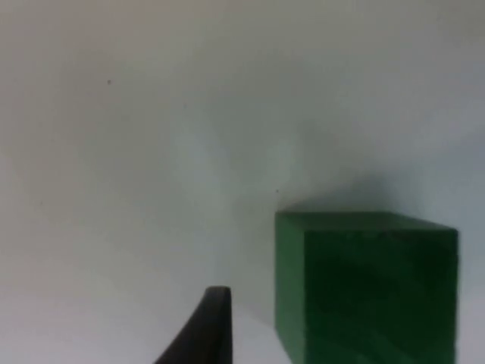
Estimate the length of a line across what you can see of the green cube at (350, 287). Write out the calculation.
True span: about 6.6 cm
Opposite edges: (275, 287), (458, 287)
Span in pixels = 458 - 275 = 183 px
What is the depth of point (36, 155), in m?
0.178
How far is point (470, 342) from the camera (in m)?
0.199
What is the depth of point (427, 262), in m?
0.142
